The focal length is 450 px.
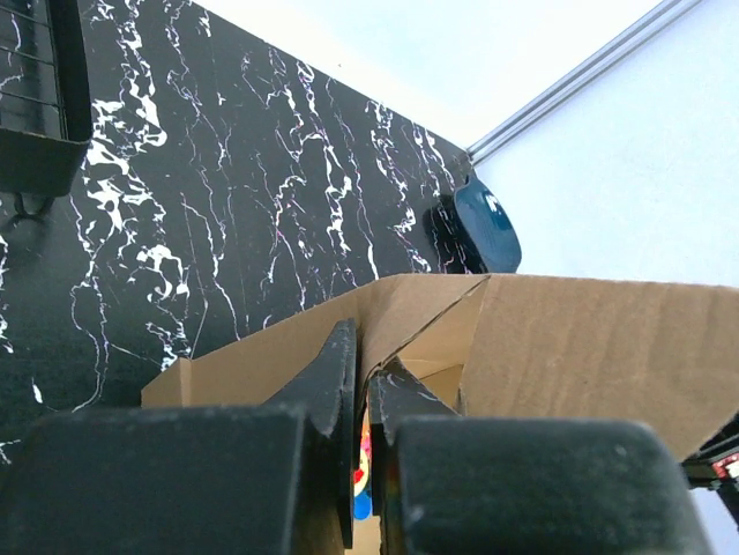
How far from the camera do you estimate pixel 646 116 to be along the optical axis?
68.6cm

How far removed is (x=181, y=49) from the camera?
1.404ft

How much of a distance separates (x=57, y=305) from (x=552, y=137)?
77.7cm

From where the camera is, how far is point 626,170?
0.699 metres

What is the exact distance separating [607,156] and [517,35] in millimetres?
240

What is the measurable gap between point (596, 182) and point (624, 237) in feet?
0.340

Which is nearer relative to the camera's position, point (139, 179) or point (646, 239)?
point (139, 179)

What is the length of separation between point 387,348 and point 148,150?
321 mm

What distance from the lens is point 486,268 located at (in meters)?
0.601

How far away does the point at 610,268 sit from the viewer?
27.69 inches

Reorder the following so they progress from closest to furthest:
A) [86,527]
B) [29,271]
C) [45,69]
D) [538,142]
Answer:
[86,527] < [29,271] < [45,69] < [538,142]

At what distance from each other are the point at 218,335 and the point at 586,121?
0.706 m

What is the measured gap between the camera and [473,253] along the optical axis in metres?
0.629

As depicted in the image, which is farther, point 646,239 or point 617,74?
point 617,74

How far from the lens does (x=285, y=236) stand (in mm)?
412

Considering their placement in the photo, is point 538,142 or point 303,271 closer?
point 303,271

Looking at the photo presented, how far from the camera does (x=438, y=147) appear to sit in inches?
29.67

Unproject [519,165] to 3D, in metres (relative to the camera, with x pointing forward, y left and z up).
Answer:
(0.829, -0.273, 0.214)

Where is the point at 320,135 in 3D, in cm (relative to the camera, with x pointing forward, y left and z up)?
(52.5, 5.9, 17.0)

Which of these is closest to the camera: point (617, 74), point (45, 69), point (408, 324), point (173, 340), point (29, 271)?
point (408, 324)

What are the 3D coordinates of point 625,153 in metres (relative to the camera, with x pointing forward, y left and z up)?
(0.702, -0.400, 0.202)

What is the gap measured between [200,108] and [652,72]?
2.200ft

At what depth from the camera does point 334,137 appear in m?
0.545
